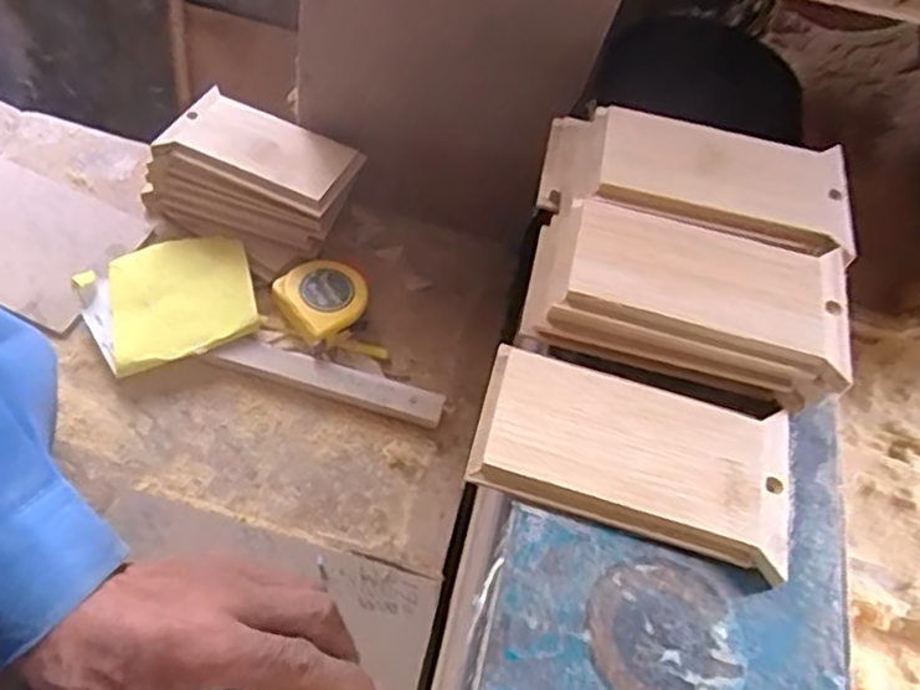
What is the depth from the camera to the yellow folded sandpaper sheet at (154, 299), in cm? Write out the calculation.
Edge pixels: (87, 326), (251, 274)
Physical size across the view: about 11.1 cm
Size in the image = sqrt((251 - 87)^2 + (326 - 274)^2) = 172 px
Focal length: about 770 px
Depth = focal length * physical size / size in the image = 770 * 11.1 / 172 = 49.7 cm
